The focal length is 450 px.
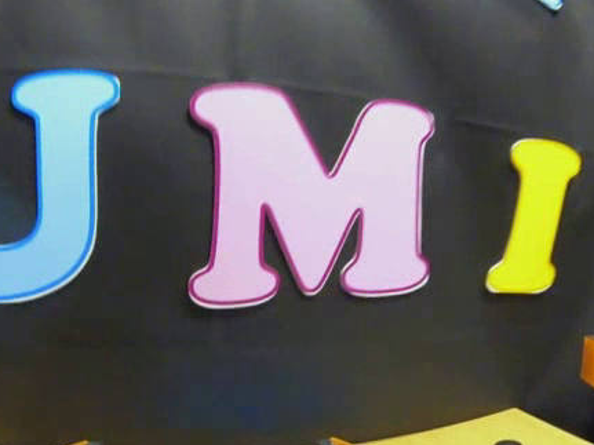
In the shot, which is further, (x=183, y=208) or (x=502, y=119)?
(x=502, y=119)

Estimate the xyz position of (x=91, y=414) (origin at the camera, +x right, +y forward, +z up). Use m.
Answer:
(-0.279, 0.523, -0.306)

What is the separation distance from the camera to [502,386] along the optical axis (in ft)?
2.487

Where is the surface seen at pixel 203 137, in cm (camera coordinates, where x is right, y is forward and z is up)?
(-11.0, 52.0, 11.8)

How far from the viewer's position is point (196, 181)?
0.519m

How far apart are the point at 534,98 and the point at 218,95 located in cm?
56.7

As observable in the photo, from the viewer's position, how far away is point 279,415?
2.007ft

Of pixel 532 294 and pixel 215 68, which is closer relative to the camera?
pixel 215 68

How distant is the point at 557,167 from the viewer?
71.1cm

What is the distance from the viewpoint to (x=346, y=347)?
2.018ft

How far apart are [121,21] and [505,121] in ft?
1.981

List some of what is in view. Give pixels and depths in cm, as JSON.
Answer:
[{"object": "black cloth wall", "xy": [185, 379], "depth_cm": 55.0}]

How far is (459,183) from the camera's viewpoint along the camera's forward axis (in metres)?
0.647

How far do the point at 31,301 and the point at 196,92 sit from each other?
13.93 inches

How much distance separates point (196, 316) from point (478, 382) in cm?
54.8

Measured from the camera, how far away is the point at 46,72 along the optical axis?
17.56 inches

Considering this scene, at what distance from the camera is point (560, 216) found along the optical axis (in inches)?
28.54

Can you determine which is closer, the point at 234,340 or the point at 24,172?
the point at 24,172
